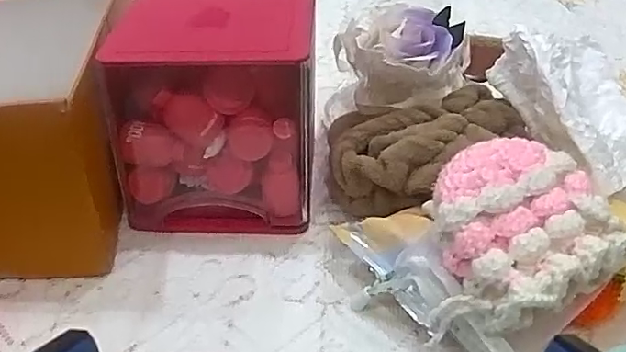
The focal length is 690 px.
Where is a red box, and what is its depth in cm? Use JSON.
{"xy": [204, 67], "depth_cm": 35.7}
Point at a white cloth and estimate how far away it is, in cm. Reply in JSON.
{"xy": [234, 345], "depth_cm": 34.3}
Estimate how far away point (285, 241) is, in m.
0.408
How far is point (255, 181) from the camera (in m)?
0.397
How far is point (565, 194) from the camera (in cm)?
31.0
